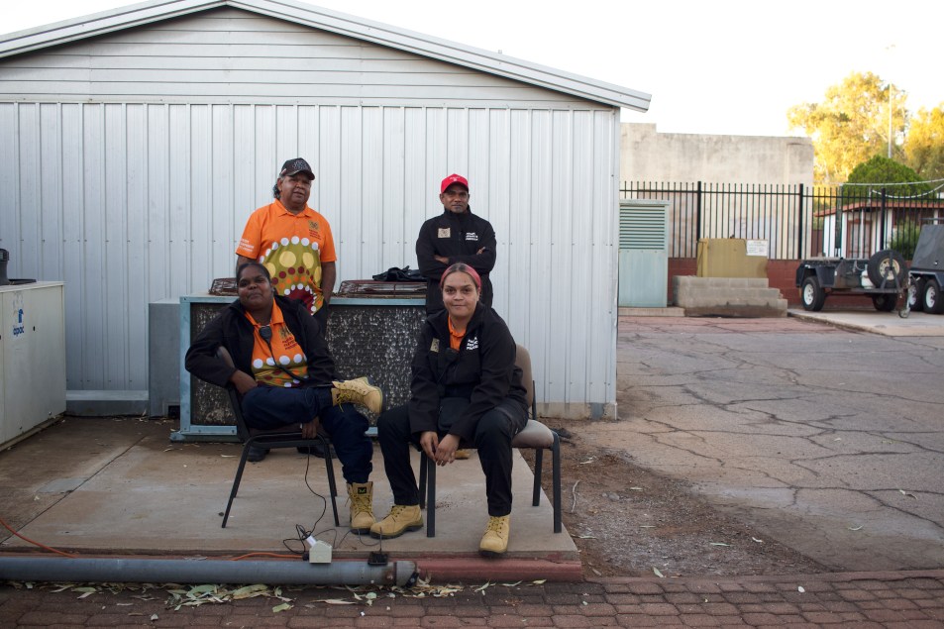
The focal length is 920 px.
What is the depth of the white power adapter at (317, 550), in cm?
439.1
